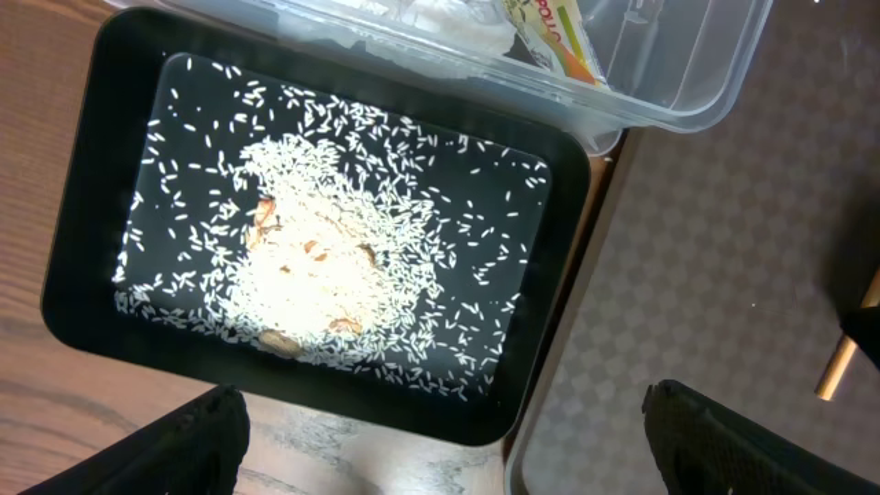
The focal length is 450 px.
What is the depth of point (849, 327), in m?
0.297
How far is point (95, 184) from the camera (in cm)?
24.9
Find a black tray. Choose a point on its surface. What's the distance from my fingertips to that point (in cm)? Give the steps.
Where the fingertips would meet: pixel (438, 406), depth ≈ 9.5 cm
Black tray: pixel (145, 35), depth ≈ 24.3 cm
Forward = object depth - fingertip depth = 24.3 - 9.5 = 14.8 cm
Right of the fingertips ≈ -16.3 cm
Down from the fingertips ≈ -15.1 cm
Distance = √(forward² + right² + down²) = √(14.8² + (-16.3)² + (-15.1)²) = 26.7 cm
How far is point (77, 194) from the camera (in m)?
0.241
